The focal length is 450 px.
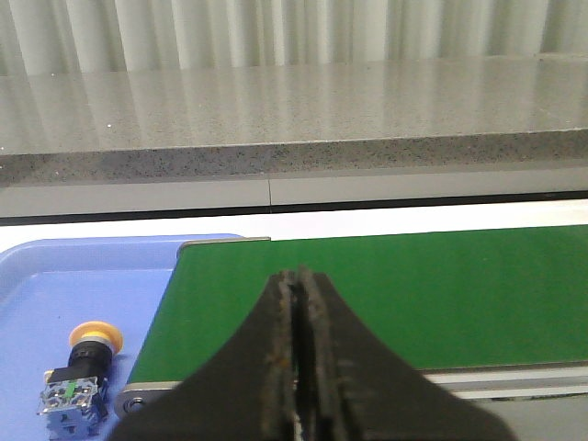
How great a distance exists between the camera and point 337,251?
363 mm

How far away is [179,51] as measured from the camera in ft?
3.228

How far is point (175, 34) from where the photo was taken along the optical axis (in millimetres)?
981

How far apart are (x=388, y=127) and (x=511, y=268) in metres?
0.285

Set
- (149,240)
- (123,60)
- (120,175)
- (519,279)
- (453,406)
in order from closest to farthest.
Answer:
(453,406), (519,279), (149,240), (120,175), (123,60)

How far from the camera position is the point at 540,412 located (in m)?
0.262

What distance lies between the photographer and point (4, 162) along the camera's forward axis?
54.0 cm

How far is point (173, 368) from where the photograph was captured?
262 mm

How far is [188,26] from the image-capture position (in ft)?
3.173

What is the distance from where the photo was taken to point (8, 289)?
0.436 m

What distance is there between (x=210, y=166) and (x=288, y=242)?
214 millimetres

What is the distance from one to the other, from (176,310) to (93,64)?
0.868 meters

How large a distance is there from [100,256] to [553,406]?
40.7 cm

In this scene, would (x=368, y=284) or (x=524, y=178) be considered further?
(x=524, y=178)

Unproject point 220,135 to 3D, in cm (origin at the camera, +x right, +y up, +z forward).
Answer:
(-9.5, 8.2, 57.4)

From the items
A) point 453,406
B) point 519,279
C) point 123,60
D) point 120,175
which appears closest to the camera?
point 453,406

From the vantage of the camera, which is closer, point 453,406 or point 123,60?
point 453,406

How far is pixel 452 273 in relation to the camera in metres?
0.331

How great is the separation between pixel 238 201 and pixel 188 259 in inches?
8.86

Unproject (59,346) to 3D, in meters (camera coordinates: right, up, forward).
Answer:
(-0.194, -0.121, 0.374)

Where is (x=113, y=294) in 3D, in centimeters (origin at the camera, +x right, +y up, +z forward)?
(-17.3, -9.0, 43.2)

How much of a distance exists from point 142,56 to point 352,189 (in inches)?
25.78

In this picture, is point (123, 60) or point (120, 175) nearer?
point (120, 175)
